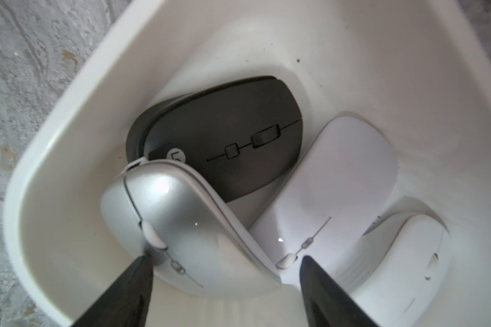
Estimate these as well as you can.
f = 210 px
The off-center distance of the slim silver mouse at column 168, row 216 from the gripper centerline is 1.0 in to the left.
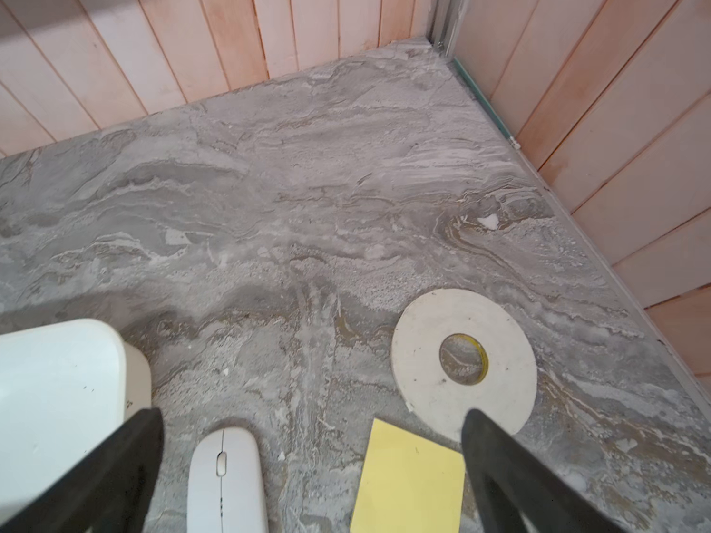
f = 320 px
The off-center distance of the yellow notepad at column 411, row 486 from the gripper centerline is 3.0 in to the right.
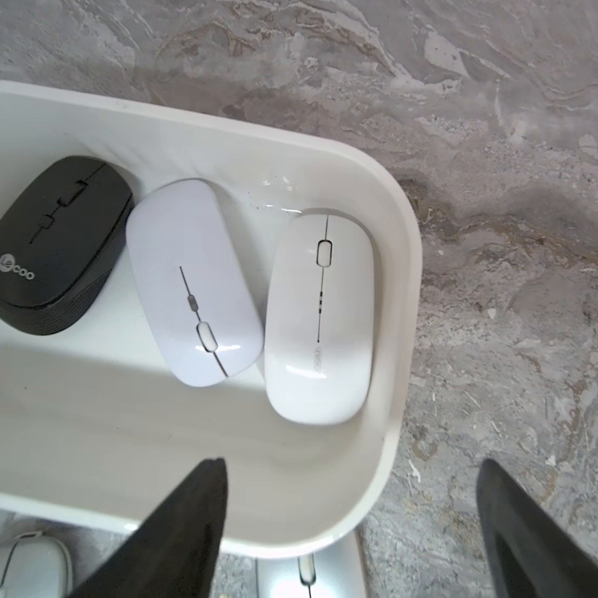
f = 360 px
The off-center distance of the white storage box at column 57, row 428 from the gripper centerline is 6.2 in to the left.
